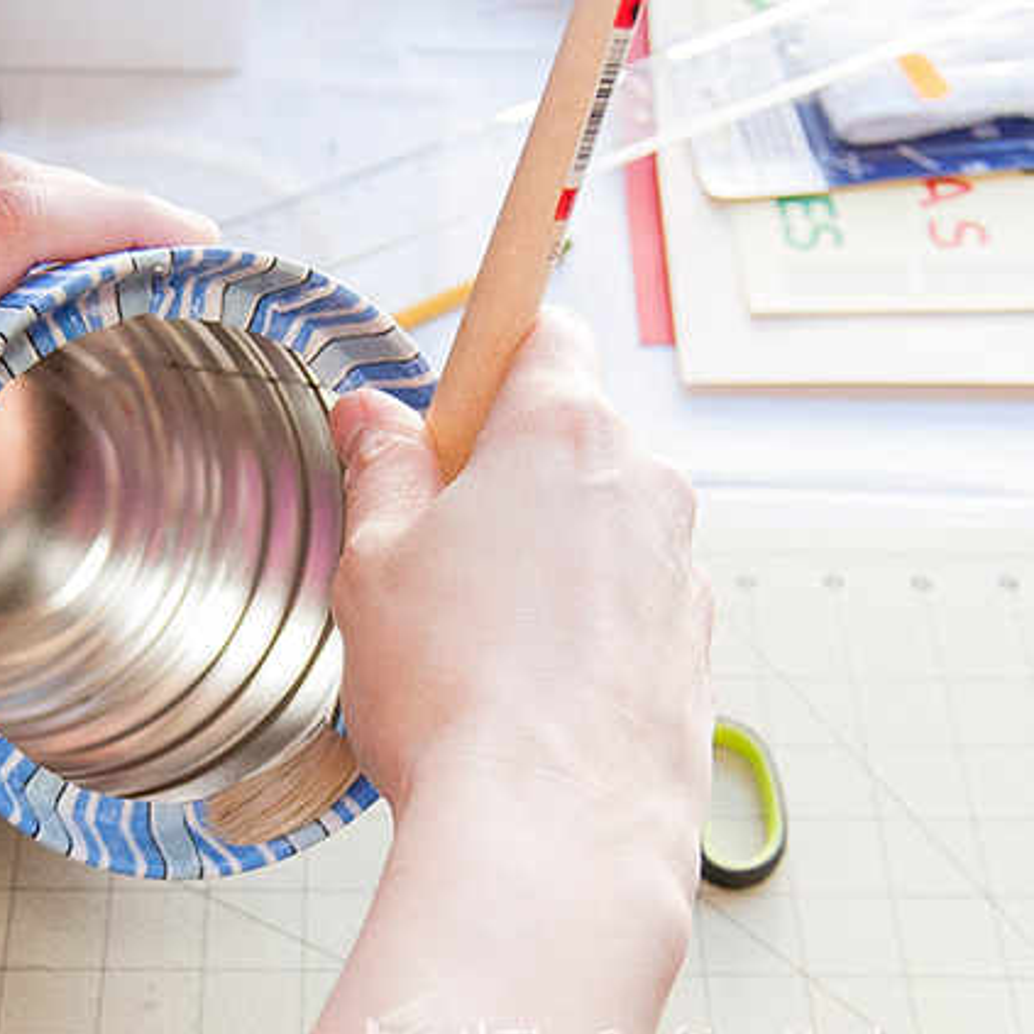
Question: Could you estimate how far the metal tin can is from the camera (cm)? Round it.
Answer: Maybe 52 cm.

Question: 40 cm: is the point at column 966, row 128 farther than that from the camera?
Answer: Yes.

Question: If I'm looking through this camera, how far away is the point at column 399, row 961 (cm)? Round it.
Answer: 36 cm, roughly.

Question: Quick one: depth of the point at column 1030, row 128 (cm)? Round it.
Answer: That's 61 cm.

Question: Can you measure the metal tin can at pixel column 123, row 546 to the point at column 1030, row 128 (cm)? Round it.
Answer: About 25 cm apart.

Question: Tell me the distance between the camera and the point at column 878, row 6. In cm, please. Round it.
Answer: Its depth is about 62 cm.

